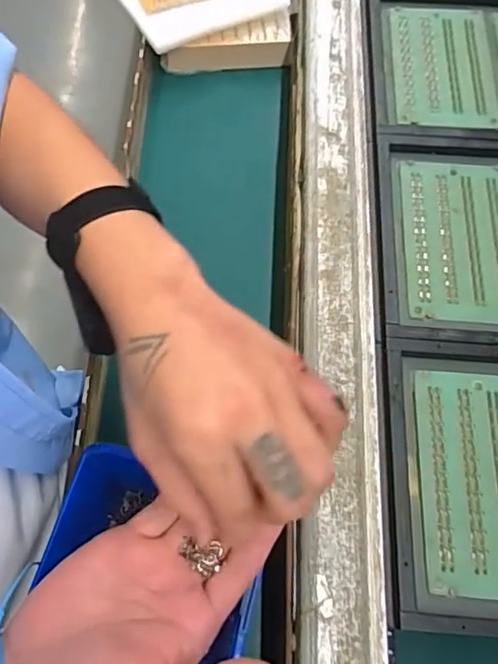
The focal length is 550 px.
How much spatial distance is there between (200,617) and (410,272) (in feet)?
0.91

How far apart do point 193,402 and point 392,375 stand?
18.3 cm

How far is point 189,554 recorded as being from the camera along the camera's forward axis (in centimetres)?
29.6

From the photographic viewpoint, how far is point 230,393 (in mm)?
238

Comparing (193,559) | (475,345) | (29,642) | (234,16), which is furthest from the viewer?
(234,16)

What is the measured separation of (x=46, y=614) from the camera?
266 millimetres

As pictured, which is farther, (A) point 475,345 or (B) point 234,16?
(B) point 234,16

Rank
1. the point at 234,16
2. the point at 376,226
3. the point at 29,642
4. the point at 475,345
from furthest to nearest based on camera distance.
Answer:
1. the point at 234,16
2. the point at 376,226
3. the point at 475,345
4. the point at 29,642

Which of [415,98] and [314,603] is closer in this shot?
[314,603]

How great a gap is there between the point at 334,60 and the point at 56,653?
0.48 m

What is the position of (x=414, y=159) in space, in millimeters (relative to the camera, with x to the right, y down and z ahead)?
(131, -138, 458)

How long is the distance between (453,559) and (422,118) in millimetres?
343

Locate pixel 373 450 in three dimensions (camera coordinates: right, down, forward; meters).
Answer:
(0.079, 0.076, 0.356)

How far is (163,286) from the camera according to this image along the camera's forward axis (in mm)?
277

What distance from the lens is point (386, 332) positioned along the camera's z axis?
389mm

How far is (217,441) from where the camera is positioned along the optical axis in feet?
0.76

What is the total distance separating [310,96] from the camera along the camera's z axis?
47.1cm

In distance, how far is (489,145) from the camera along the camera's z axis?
1.528 feet

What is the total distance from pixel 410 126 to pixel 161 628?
1.357 ft

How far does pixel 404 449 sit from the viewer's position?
36.0cm

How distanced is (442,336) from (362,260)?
0.256 feet

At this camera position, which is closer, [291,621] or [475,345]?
[291,621]

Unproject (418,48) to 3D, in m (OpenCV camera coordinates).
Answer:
(0.150, -0.253, 0.513)
